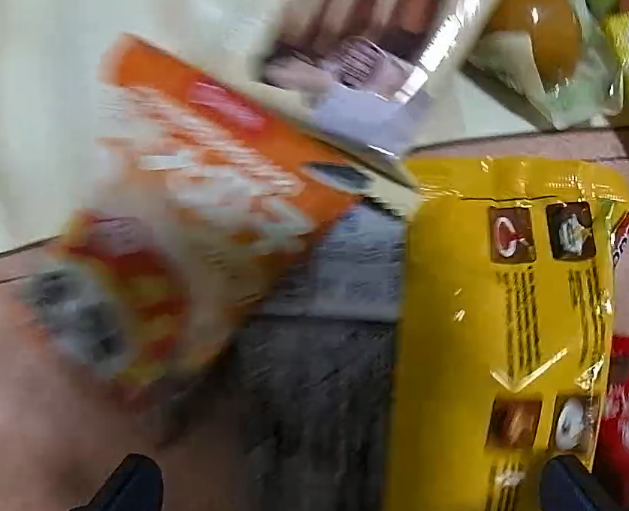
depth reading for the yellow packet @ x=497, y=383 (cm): 9.7
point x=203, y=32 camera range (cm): 13.3
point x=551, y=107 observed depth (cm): 11.6
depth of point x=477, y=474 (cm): 9.4
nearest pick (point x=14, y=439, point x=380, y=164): point x=380, y=164
